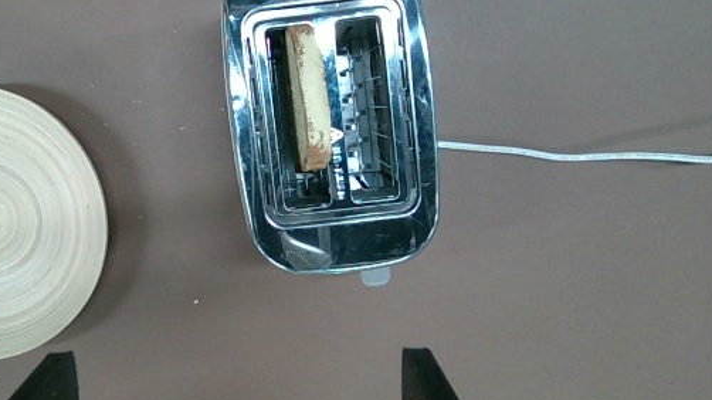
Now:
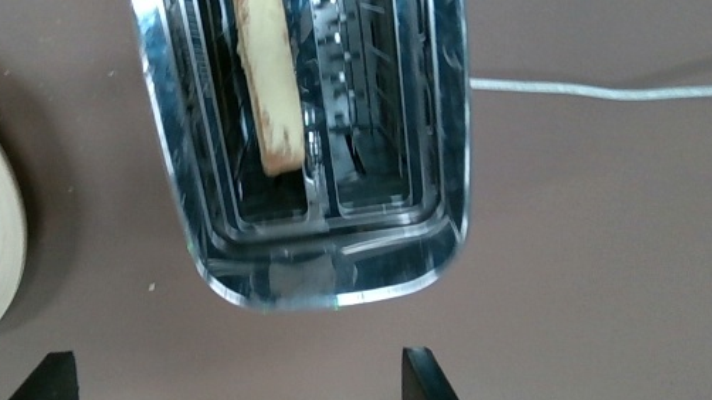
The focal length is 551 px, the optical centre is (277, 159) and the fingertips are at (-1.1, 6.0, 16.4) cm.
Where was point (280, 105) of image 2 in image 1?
[319, 116]
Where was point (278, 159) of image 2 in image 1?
[316, 149]
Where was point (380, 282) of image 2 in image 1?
[379, 256]
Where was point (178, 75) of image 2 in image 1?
[252, 106]
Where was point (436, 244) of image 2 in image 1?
[417, 226]
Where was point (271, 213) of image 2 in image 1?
[306, 205]
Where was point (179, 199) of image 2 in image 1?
[244, 188]
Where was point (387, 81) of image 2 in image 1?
[383, 122]
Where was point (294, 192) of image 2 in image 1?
[321, 194]
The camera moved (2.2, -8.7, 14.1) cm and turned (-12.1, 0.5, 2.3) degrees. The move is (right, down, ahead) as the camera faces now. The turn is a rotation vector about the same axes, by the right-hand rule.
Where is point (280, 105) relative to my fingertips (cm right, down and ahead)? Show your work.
In image 1: (319, 116)
Lens distortion: small
Without the rotation = (319, 116) rotated by (12.1, -0.5, -2.3) degrees = (312, -6)
Shift in y = -6 - 105 = -111 px
Pixels from centre = -6 - 159 = -165 px
Depth = (focal length * move down - pixels from centre * move ahead) / shift = (551 * (-8.7) - (-165) * 14.1) / (-111) = (-4793.7 - (-2326.5)) / (-111) = -2467.2 / (-111) = 22.2 cm
Right of the camera = (x - centre x) * depth / focal length = (280 - 277) * 22.2 / 551 = 0.1 cm
Down from the camera = (y - centre y) * depth / focal length = (105 - 159) * 22.2 / 551 = -2.2 cm
From the fingertips = (right, down, depth) - fingertips = (0.1, -2.2, 22.2) - (-1.1, 6.0, 16.4) = (1.2, -8.2, 5.8) cm
Between the fingers? no
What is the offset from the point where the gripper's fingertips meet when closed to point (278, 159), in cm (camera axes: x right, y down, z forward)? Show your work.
In image 1: (316, 149)
Lens distortion: small
Without the rotation = (316, 149) rotated by (12.1, -0.5, -2.3) degrees = (309, 29)
Shift in y = 29 - 159 = -130 px
Pixels from centre = 29 - 159 = -130 px
Depth = (focal length * move down - pixels from centre * move ahead) / shift = (551 * (-8.7) - (-130) * 14.1) / (-130) = (-4793.7 - (-1833)) / (-130) = -2960.7 / (-130) = 22.8 cm
Right of the camera = (x - centre x) * depth / focal length = (278 - 277) * 22.8 / 551 = 0.0 cm
Down from the camera = (y - centre y) * depth / focal length = (159 - 159) * 22.8 / 551 = 0.0 cm
From the fingertips = (right, down, depth) - fingertips = (0.0, 0.0, 22.8) - (-1.1, 6.0, 16.4) = (1.1, -6.0, 6.4) cm
Between the fingers? no
